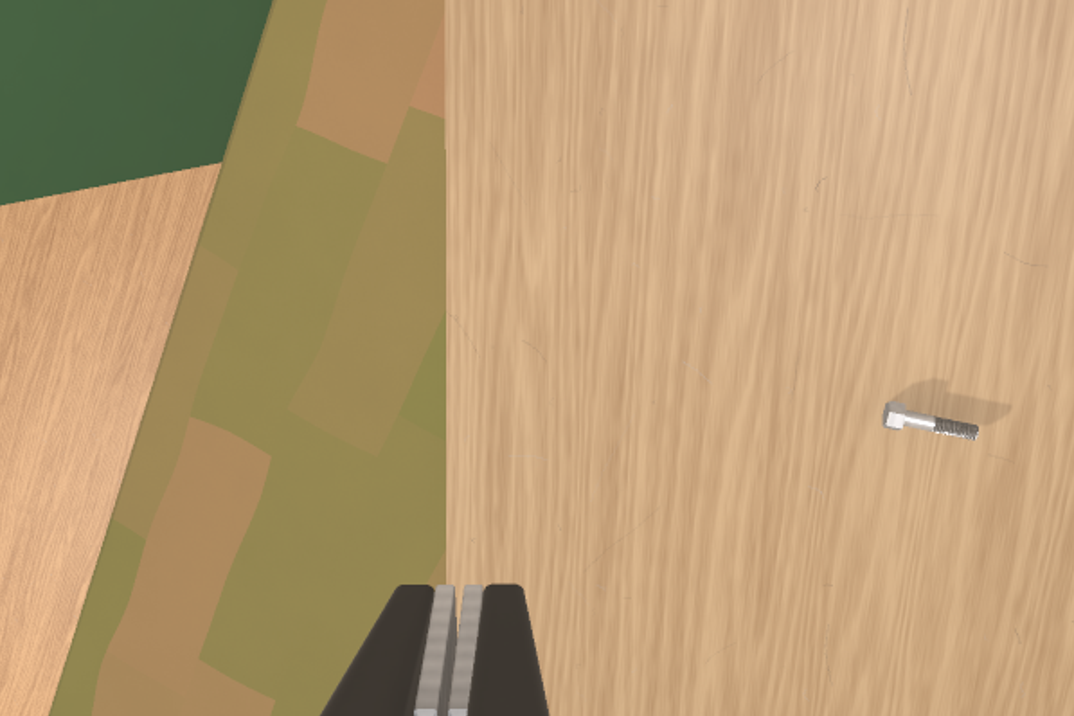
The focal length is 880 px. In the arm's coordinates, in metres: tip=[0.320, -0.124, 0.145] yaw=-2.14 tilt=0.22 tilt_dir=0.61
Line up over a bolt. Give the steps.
Bolt: at (925, 421)
Going straight down, the gripper lands at: (603, 328)
Error right in the image ≈ 0.079 m
Error up in the image ≈ -0.017 m
Image right, in the arm's axes = (cos(yaw), sin(yaw)) = (cos(-2.14), sin(-2.14)) = (-0.539, -0.842)
Image up, in the arm's axes = (-sin(yaw), cos(yaw)) = (0.842, -0.539)
Move = error right * image right + error up * image up = 0.079 * (-0.539, -0.842) + (-0.017) * (0.842, -0.539) = (-0.057, -0.057) m
Target = tip + move = (0.320, -0.124) + (-0.057, -0.057) = (0.263, -0.181) m
Distance to move = sqrt((-0.057)^2 + (-0.057)^2) = 0.081 m
Lined up before moving (within 0.02 m)? 0.081 >= 0.02, so no
